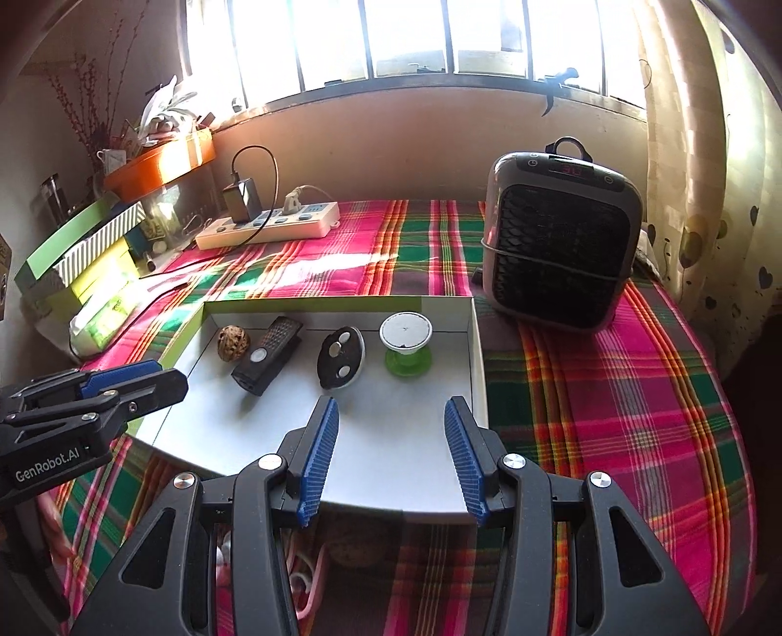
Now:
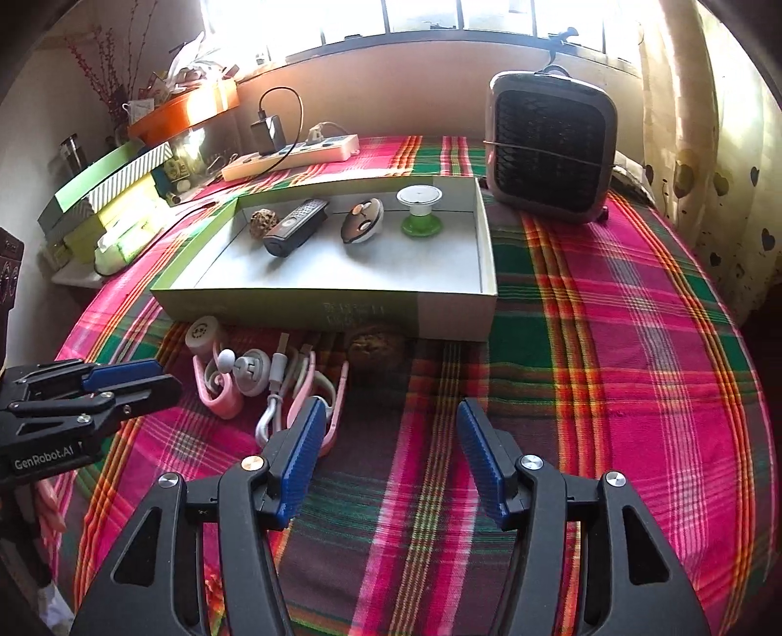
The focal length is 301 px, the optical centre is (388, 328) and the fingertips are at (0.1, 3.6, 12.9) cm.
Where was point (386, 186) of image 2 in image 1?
[367, 304]
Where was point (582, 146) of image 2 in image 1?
[598, 255]
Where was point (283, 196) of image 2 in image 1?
[253, 306]
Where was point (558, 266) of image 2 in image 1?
[559, 408]
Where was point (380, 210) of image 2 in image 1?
[362, 346]
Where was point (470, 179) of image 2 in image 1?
[465, 299]
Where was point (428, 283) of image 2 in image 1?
[415, 446]
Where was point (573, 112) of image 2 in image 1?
[591, 213]
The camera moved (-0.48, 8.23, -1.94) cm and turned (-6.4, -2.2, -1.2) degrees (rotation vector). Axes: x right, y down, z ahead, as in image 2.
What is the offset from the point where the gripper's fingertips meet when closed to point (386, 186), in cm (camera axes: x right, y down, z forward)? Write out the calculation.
In image 1: (367, 304)
Lens distortion: too large to triangulate
Depth ≈ 24.2 cm
Right of the camera ≈ -0.2 cm
Down from the camera ≈ -12.4 cm
From the fingertips = (right, down, depth) - fingertips = (-0.2, -12.4, 24.2) - (0.1, 3.6, 12.9) = (-0.3, -16.0, 11.3) cm
Would the fingertips close on that exact spot? no
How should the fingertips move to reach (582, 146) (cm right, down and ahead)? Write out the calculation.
In image 1: (598, 255)
Lens distortion: too large to triangulate
Depth ≈ 16.9 cm
Right of the camera ≈ 15.3 cm
Down from the camera ≈ -14.4 cm
From the fingertips = (right, down, depth) - fingertips = (15.3, -14.4, 16.9) - (0.1, 3.6, 12.9) = (15.2, -18.0, 4.0) cm
Would the fingertips close on that exact spot? no
